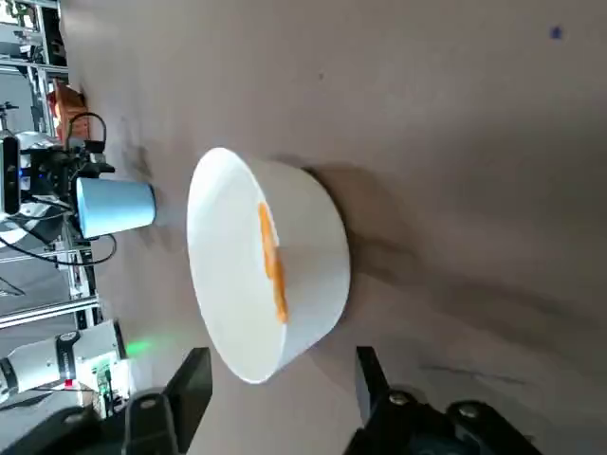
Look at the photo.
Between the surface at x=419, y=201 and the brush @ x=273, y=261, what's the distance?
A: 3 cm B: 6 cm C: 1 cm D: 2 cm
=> B: 6 cm
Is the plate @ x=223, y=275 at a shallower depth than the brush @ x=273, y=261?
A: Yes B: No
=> B: No
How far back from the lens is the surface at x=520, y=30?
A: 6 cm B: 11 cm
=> B: 11 cm
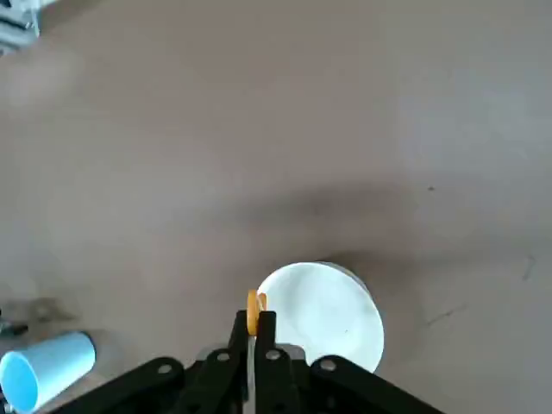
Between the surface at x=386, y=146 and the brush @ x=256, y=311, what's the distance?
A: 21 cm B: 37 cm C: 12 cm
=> A: 21 cm
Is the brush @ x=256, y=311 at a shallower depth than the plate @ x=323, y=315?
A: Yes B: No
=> A: Yes
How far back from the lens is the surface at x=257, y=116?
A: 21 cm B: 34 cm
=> B: 34 cm
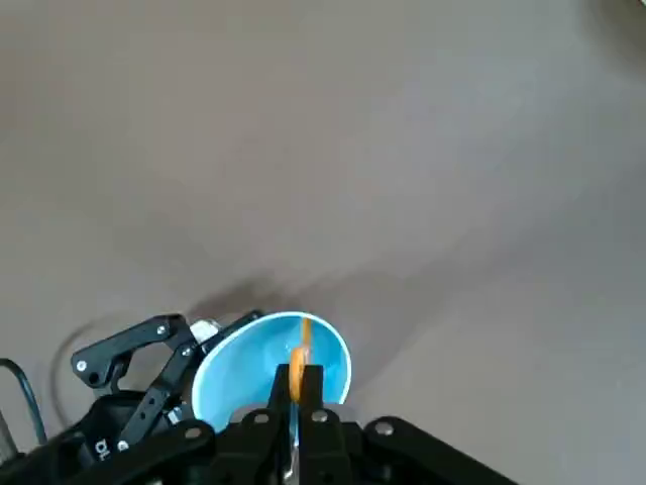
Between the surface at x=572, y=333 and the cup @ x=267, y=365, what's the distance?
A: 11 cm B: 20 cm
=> B: 20 cm
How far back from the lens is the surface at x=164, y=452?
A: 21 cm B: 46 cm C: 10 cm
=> C: 10 cm
